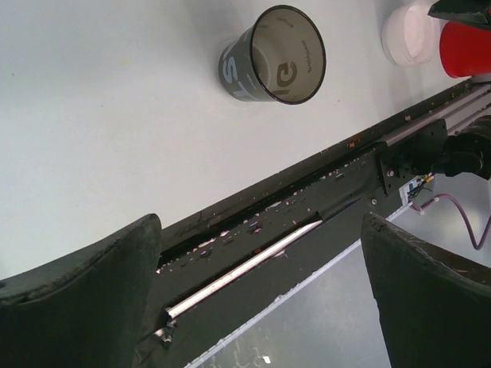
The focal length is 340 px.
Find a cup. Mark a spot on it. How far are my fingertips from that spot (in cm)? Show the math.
Where the fingertips would meet: pixel (260, 219), depth ≈ 14.9 cm
Cup: pixel (272, 62), depth ≈ 38.5 cm
Ahead = object depth − fingertip depth = 38.5 − 14.9 = 23.6 cm
Right of the fingertips ≈ 1.2 cm
Down from the fingertips ≈ -15.0 cm
Straight-line distance = √(ahead² + right² + down²) = √(23.6² + 1.2² + (-15.0)²) = 28.0 cm
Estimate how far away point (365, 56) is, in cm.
50.5
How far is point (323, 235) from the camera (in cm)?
47.9
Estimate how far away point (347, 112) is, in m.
0.493
